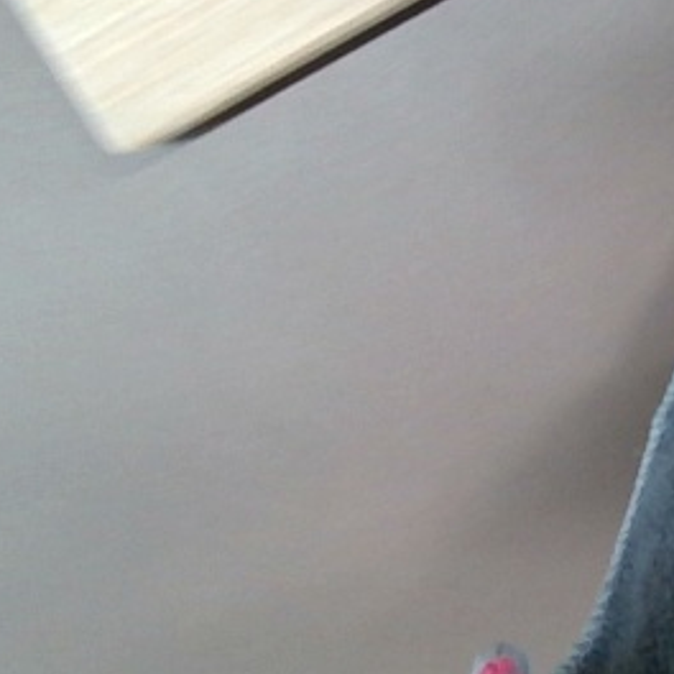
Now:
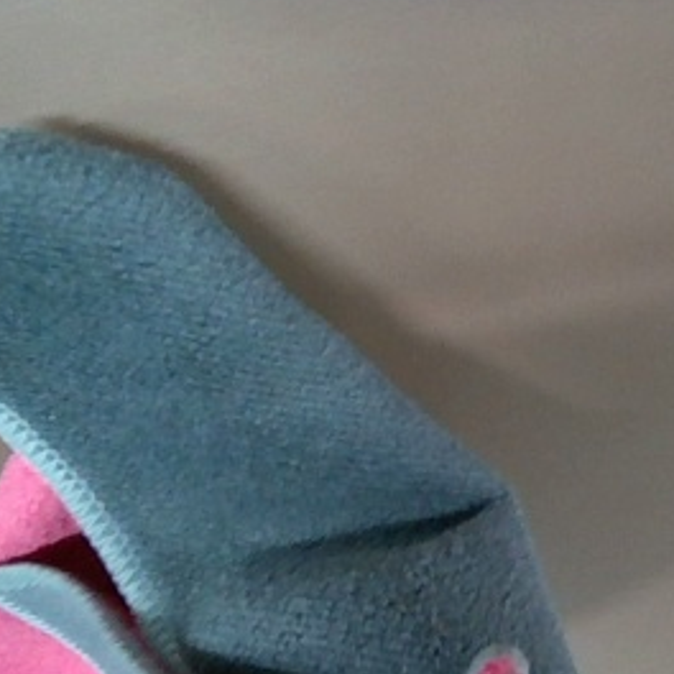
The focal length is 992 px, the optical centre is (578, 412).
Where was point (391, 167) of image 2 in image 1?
out of view
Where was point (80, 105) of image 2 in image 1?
out of view
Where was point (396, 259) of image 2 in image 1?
out of view
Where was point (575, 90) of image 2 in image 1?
out of view
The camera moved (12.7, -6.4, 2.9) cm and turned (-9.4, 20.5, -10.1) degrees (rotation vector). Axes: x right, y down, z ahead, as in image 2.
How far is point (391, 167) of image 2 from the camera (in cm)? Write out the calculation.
Match in image 1: out of view, so can't triangulate
Depth by eye: about 19.8 cm
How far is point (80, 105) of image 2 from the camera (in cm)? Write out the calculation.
Match in image 1: out of view, so can't triangulate
Depth by eye: about 18.2 cm
